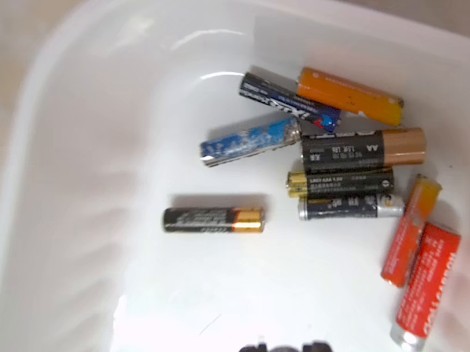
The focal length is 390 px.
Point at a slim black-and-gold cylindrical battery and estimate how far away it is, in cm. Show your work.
Location: (194, 219)
Edges: (162, 220), (263, 220)
Size in the image = 263 − 162 = 101 px
Real size ≈ 4.4 cm
Distance = focal length × real size ÷ size in the image = 390 × 4.4 ÷ 101 = 17.0 cm
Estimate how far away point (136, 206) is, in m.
0.179
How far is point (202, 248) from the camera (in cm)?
17.7
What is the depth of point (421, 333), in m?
0.160
